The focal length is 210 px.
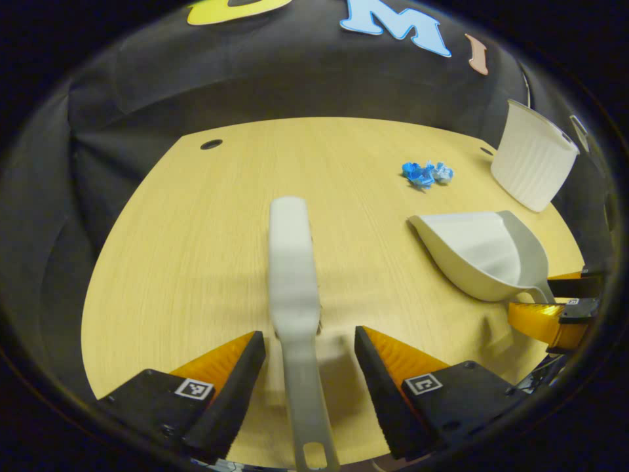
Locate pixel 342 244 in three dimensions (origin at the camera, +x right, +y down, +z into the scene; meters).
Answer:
(0.032, 0.011, 0.239)

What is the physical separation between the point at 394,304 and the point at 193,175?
15.73 inches

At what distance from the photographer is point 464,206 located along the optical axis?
297mm

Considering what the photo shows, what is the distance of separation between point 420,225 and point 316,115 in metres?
0.514

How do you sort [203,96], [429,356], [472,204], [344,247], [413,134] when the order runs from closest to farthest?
[429,356]
[344,247]
[472,204]
[203,96]
[413,134]

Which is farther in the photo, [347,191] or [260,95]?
[260,95]

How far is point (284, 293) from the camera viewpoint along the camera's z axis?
0.441 ft

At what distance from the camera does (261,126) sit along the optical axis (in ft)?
1.588

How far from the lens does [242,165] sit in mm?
350

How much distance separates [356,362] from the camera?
0.152 meters

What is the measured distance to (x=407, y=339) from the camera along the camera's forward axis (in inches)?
6.48

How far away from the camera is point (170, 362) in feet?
0.440

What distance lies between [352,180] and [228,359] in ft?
1.029

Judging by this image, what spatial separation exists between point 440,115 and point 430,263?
0.705m

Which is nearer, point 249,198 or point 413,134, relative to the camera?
point 249,198

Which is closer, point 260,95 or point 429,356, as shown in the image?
point 429,356

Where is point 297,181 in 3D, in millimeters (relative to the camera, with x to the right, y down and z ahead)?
(-25, -96, 316)

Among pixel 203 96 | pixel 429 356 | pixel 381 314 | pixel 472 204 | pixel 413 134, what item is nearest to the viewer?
pixel 429 356

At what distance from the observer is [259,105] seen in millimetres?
476

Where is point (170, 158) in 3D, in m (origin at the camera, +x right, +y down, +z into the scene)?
(-0.352, -0.221, 0.393)

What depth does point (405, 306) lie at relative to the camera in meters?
0.189

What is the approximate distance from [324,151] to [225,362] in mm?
406

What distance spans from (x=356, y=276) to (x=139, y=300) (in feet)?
0.847
